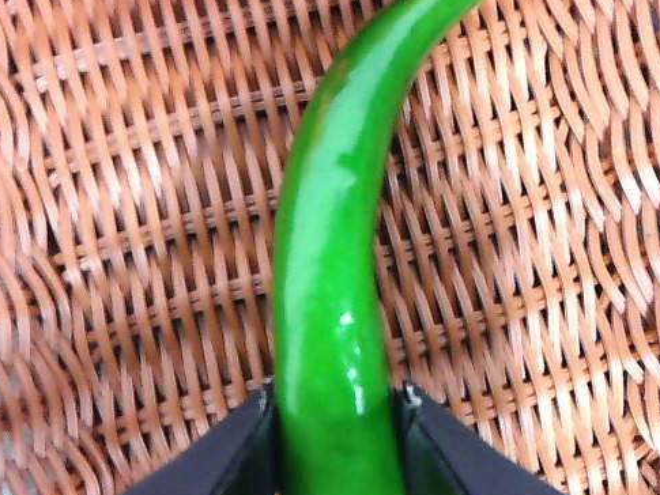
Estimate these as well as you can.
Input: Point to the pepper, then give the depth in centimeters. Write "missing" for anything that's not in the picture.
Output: column 332, row 291, 11.5 cm
